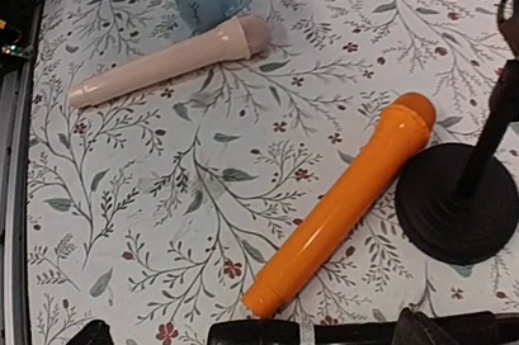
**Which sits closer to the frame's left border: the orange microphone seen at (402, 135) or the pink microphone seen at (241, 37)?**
the pink microphone

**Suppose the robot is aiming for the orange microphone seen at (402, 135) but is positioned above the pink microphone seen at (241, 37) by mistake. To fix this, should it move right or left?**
right

